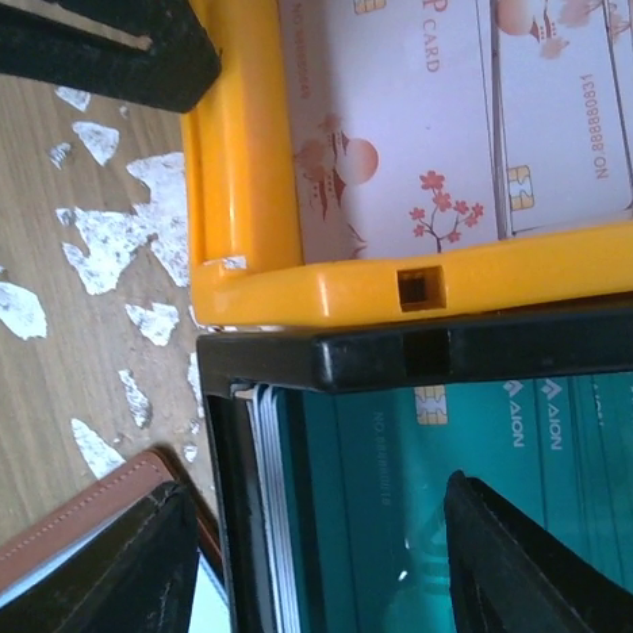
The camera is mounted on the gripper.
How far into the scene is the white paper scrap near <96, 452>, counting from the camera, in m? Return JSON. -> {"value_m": 0.177}
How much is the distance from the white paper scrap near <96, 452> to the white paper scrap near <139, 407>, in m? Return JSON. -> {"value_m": 0.022}
